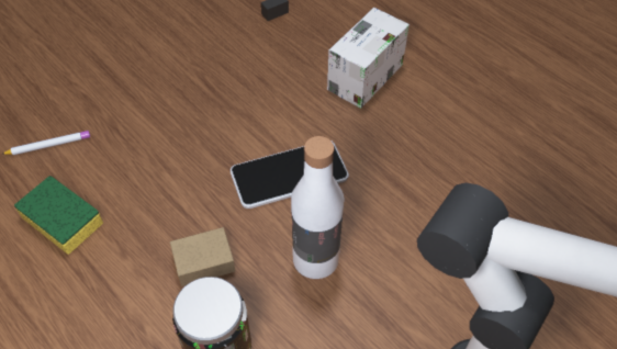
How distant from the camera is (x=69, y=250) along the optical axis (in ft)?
2.890

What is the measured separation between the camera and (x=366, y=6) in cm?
117.9

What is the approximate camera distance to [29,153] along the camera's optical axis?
98.5 centimetres

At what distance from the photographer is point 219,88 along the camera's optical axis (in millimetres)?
1063

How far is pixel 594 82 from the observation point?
3.522 ft

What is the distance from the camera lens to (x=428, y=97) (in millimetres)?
1054

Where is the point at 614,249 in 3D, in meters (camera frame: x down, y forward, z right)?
(0.067, 0.603, 0.271)

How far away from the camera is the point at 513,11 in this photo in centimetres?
117.2

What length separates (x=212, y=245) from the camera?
860 mm

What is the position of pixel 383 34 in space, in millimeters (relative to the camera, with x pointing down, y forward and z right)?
(-207, 1013, 111)

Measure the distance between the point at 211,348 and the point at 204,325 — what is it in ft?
0.087

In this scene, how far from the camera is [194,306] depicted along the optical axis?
71.7 centimetres

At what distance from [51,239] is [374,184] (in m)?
0.443

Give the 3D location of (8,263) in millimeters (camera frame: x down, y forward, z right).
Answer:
(116, 876, -391)
